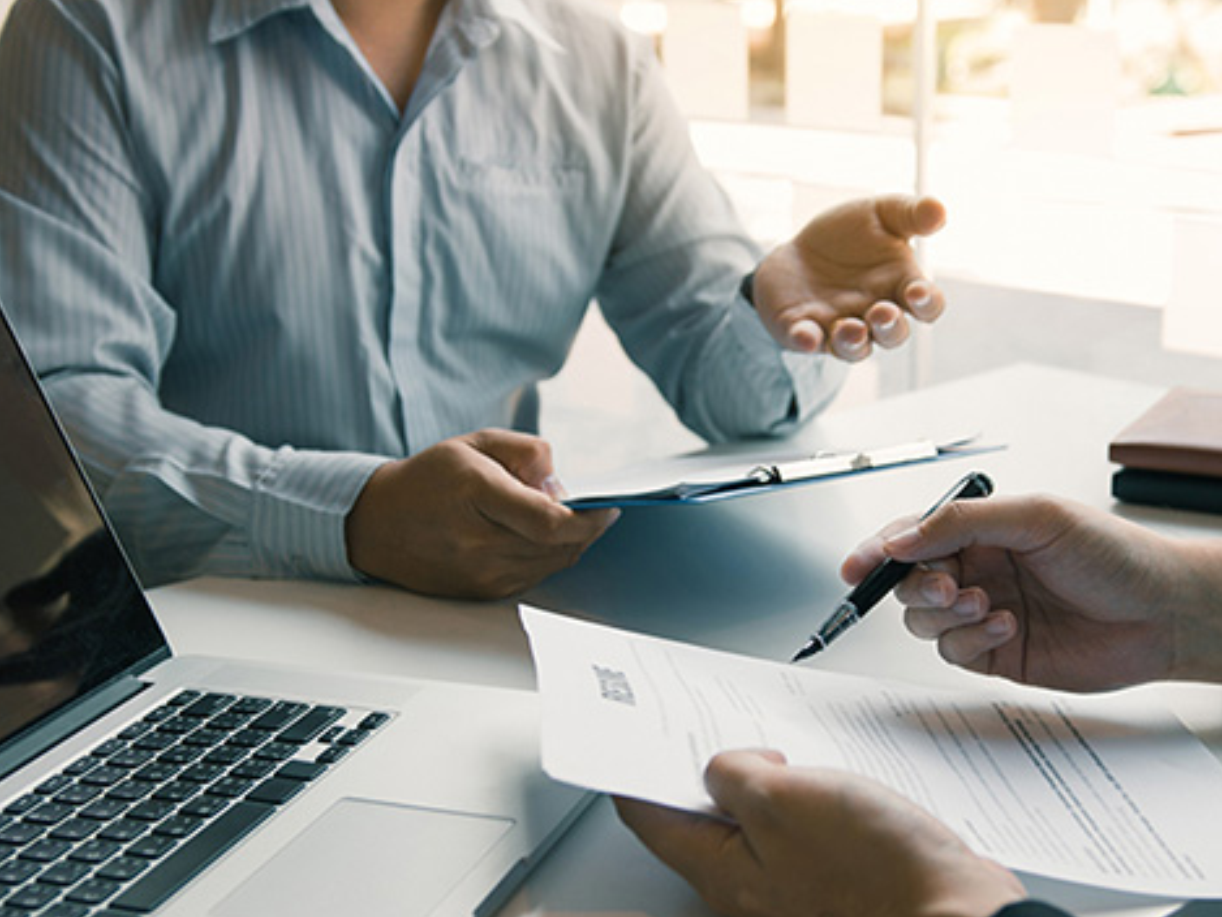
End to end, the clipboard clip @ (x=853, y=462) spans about 0.112 m.
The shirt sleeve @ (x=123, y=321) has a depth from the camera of 1.323 m.
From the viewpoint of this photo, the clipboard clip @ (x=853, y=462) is 1.168 m away.
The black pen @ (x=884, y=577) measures 0.013 m across.
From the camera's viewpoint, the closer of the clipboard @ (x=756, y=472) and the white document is the white document.
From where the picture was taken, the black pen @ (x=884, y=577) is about 1.065 m away.
